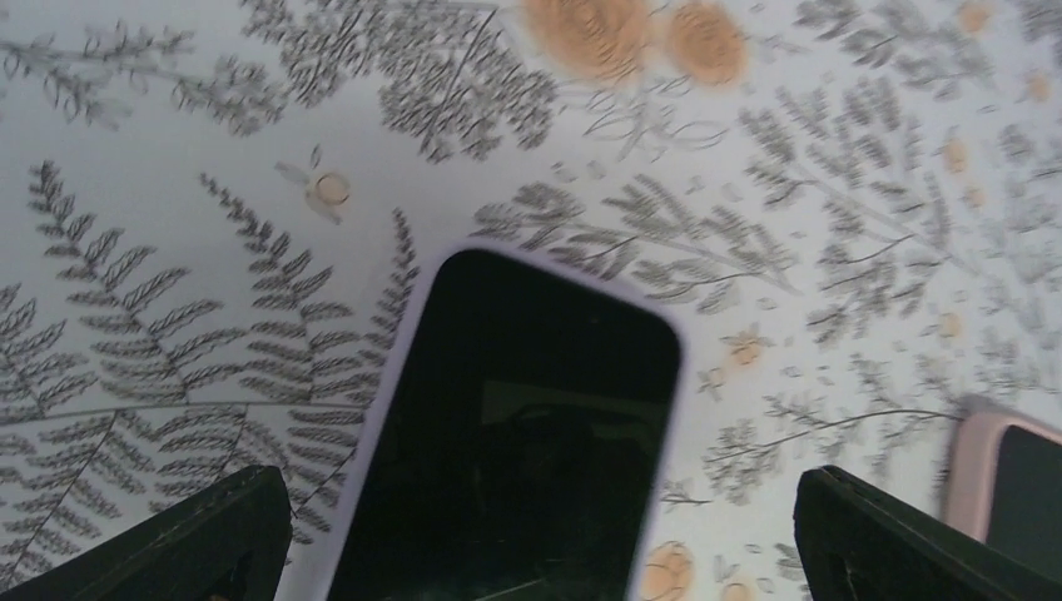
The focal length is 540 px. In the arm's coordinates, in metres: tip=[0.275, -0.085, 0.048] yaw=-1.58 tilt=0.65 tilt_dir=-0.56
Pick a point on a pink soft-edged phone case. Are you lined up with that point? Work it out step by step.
Pink soft-edged phone case: pixel (974, 451)
Where the gripper would land if lowered vertically: (492, 462)
Offset right in the picture ~ 0.177 m
Offset up in the picture ~ -0.010 m (measured parallel to the ground, though from here the point appears above the landing spot)
Picture right, in the arm's axes = (cos(yaw), sin(yaw)) = (cos(-1.58), sin(-1.58)) = (-0.009, -1.000)
Picture up, in the arm's axes = (-sin(yaw), cos(yaw)) = (1.000, -0.009)
Move = offset right * picture right + offset up * picture up = 0.177 * (-0.009, -1.000) + (-0.010) * (1.000, -0.009) = (-0.012, -0.177) m
New position = tip + move = (0.275, -0.085) + (-0.012, -0.177) = (0.263, -0.262) m
Distance to move = sqrt((-0.012)**2 + (-0.177)**2) = 0.177 m
Lined up (within 0.02 m)? 0.177 >= 0.02, so no
